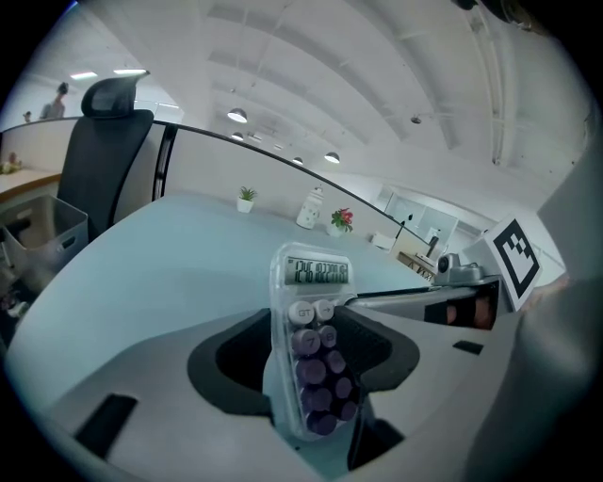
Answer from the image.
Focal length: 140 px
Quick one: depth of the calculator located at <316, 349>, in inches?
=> Its depth is about 3.3 in.
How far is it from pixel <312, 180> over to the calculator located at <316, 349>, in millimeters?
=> 697 mm or so.
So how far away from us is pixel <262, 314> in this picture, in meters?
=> Roughly 0.078 m from the viewpoint.
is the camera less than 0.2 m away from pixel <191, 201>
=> no
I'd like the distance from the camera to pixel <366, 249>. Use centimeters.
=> I'd say 74.3 cm.
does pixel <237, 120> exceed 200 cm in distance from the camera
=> yes
